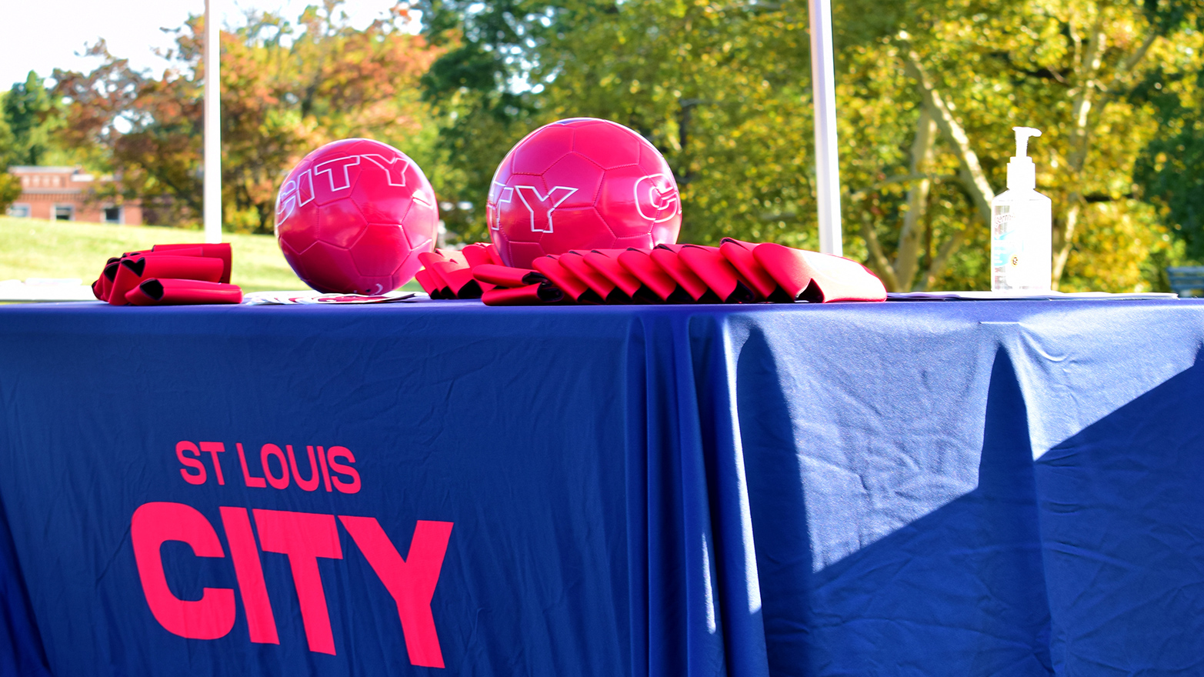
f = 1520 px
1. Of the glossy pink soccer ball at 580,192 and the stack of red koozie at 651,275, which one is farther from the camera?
It's the glossy pink soccer ball.
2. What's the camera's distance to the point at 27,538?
Depth: 6.3 ft.
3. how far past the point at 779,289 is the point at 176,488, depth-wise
Approximately 0.9 ft.
